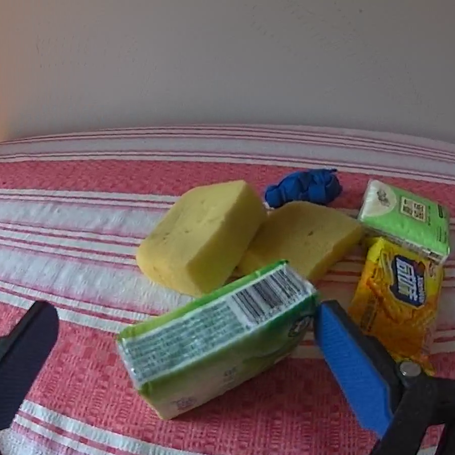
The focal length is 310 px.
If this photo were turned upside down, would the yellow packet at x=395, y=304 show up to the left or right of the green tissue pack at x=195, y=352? left
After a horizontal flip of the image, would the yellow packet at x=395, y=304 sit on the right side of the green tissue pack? no
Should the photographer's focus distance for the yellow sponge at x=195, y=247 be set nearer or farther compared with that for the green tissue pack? farther
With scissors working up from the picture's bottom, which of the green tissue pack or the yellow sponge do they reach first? the green tissue pack
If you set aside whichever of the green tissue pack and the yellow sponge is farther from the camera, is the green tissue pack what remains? yes
